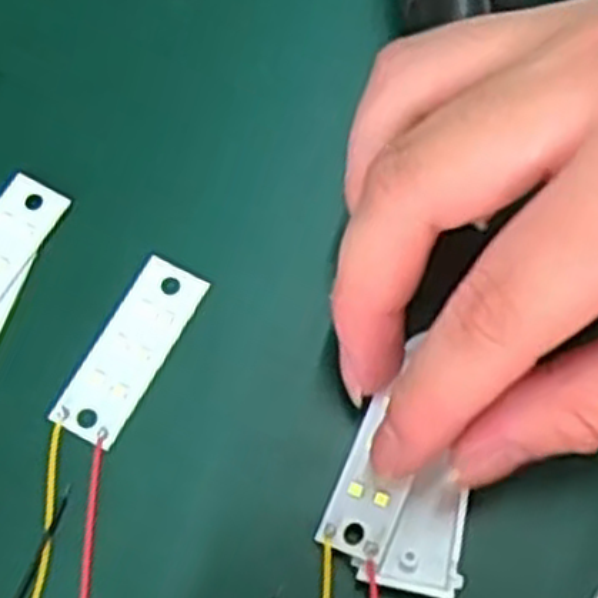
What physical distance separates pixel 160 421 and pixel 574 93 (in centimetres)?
11.3

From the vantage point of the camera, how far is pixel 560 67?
0.186m

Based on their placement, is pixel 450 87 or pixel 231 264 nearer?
pixel 450 87

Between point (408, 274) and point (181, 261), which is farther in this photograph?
point (181, 261)

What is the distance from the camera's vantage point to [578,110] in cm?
18.2

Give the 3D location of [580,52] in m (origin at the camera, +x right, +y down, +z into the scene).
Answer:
(0.051, -0.045, 0.185)

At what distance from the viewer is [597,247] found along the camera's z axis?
174mm

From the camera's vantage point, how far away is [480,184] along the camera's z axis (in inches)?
7.55

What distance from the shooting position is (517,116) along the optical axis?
7.34 inches

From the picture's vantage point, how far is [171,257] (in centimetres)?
24.5

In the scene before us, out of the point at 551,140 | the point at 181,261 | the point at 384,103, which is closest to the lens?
the point at 551,140

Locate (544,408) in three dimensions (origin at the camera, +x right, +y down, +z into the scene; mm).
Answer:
(47, 21, 200)

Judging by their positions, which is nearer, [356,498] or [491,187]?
[491,187]

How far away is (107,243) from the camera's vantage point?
0.808ft

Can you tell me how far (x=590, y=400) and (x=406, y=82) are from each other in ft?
0.236

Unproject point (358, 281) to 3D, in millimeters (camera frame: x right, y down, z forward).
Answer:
(12, -3, 206)

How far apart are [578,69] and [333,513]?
103mm

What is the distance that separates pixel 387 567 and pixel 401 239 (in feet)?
0.225

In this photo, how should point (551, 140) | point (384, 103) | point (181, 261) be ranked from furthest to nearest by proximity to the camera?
point (181, 261) > point (384, 103) > point (551, 140)

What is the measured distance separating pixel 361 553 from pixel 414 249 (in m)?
0.064

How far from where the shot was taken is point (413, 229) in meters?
0.197

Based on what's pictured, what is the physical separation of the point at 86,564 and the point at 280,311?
0.071 m

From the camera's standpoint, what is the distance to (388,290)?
205mm
